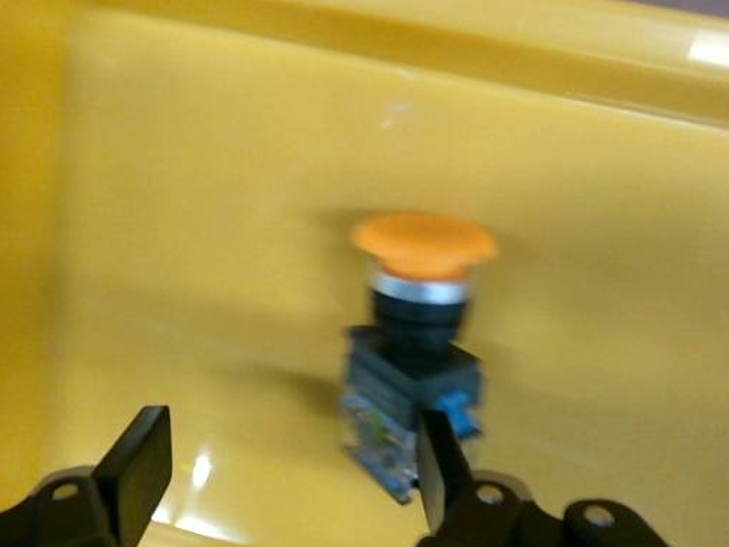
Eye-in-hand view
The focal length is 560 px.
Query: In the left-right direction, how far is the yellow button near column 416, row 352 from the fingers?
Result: 0.034 m right.
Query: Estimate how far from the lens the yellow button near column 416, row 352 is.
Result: Roughly 0.163 m.
